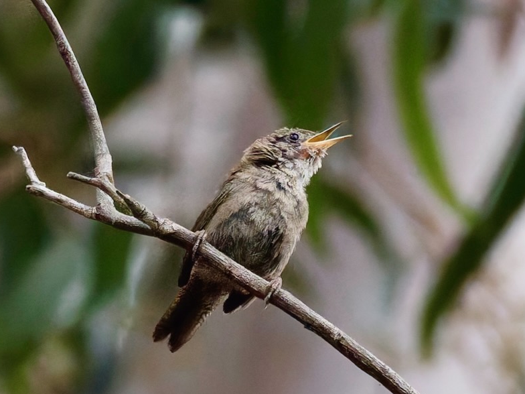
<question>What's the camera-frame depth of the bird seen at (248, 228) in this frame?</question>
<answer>19.1in.</answer>
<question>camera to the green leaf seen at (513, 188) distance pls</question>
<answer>29.6in.</answer>
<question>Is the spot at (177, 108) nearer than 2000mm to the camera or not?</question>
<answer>Yep.</answer>
